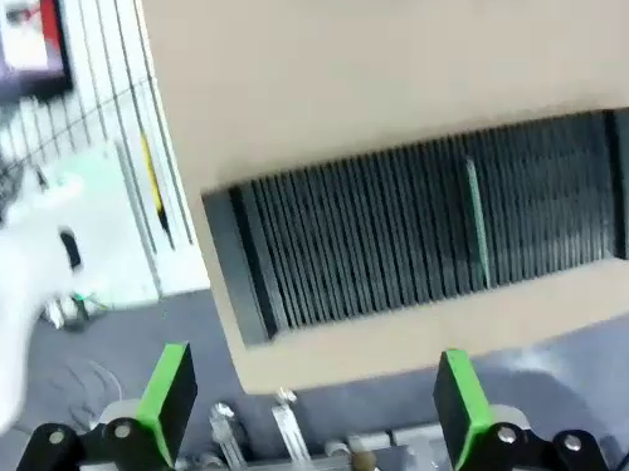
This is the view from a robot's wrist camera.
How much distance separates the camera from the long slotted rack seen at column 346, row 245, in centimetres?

Approximately 47.0cm.

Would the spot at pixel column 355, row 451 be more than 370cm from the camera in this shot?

No

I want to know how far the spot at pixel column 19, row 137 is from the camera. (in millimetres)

I'd say 605mm.

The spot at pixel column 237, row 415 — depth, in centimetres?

Around 158.9cm.

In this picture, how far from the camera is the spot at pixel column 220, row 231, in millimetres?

Around 446mm.

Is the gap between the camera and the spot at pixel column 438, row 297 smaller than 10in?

No

